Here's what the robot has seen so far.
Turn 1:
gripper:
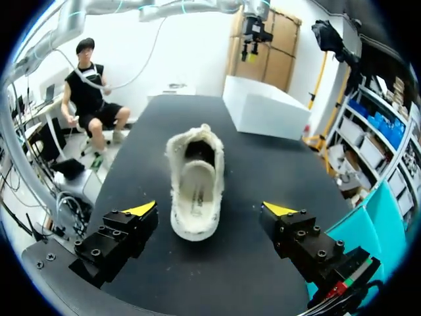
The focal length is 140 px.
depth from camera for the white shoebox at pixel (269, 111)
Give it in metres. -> 0.424m.
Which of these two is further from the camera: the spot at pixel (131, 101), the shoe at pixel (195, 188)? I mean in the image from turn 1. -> The spot at pixel (131, 101).
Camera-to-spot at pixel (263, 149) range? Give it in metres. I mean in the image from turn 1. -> 0.414m.
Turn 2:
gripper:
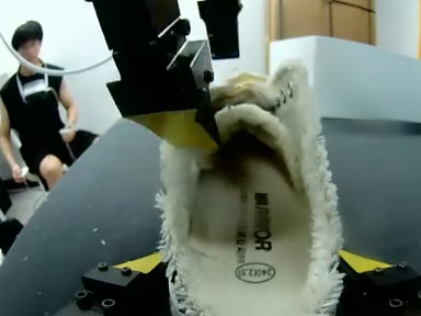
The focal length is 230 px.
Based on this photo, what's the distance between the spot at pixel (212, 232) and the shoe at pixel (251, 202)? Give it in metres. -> 0.029m.
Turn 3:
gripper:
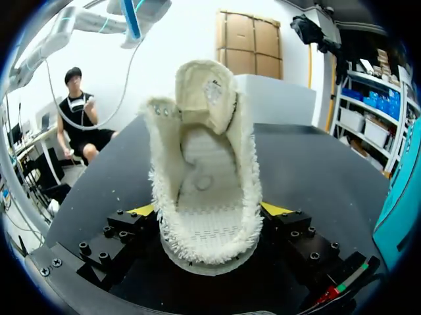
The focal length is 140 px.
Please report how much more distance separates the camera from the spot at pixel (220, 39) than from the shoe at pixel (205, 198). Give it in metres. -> 0.953m.
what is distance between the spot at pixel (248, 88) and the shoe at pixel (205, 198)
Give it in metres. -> 0.326m.
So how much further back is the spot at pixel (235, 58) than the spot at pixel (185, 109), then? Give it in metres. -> 1.028m.
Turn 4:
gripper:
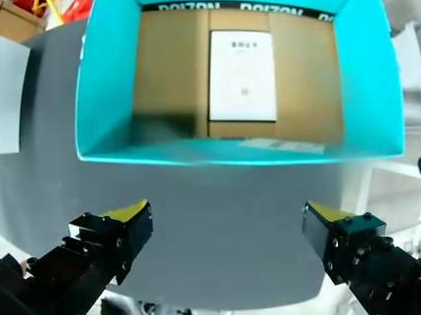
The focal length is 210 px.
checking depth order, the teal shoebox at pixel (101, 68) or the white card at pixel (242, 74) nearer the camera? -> The teal shoebox.
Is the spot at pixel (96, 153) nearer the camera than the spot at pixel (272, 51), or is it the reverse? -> The spot at pixel (96, 153).
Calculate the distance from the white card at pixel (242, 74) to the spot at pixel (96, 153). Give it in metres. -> 0.258m.
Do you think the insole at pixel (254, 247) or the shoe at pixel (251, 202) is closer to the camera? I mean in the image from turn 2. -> The insole.
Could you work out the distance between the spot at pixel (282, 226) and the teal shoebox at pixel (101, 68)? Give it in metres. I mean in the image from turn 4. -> 0.396m.
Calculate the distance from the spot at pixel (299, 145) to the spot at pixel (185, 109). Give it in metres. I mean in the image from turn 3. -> 0.251m.
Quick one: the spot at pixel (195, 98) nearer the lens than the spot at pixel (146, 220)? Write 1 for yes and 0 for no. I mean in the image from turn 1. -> 0
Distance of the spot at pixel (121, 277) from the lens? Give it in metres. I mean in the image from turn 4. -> 0.079m.
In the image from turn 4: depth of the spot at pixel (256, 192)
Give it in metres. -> 0.352m.
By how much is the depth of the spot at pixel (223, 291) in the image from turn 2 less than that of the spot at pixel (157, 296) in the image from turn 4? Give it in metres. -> 0.320m.
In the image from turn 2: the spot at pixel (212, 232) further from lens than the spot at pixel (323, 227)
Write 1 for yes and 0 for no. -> 1
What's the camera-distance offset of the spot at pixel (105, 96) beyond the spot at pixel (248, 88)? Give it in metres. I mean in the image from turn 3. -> 0.904m.
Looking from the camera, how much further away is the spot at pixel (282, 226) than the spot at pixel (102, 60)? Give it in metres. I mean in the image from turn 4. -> 0.121m.
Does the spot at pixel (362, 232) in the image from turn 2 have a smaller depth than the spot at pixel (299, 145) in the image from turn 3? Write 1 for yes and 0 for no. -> 1
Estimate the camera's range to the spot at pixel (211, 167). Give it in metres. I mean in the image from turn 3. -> 0.160m.
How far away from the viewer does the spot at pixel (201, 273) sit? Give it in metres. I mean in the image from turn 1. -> 0.146m.
